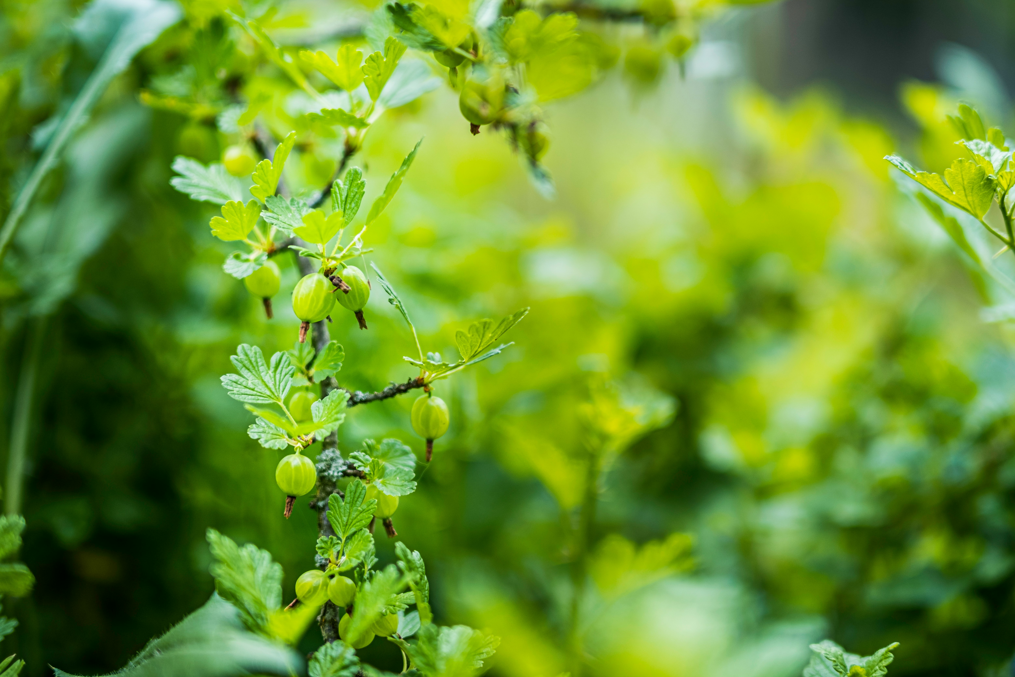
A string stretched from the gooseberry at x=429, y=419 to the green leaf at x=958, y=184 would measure 172 millimeters.
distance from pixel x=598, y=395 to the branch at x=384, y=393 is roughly 122 millimeters
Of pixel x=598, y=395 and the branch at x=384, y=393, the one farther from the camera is pixel x=598, y=395.
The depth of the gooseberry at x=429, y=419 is 221 millimeters.
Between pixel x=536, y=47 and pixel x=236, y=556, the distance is 171 millimeters.
